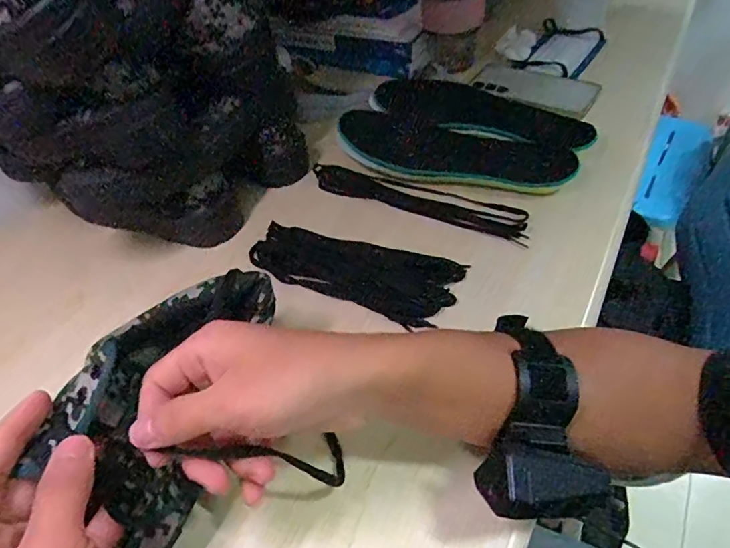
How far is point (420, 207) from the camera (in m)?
0.517
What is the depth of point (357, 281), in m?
0.443
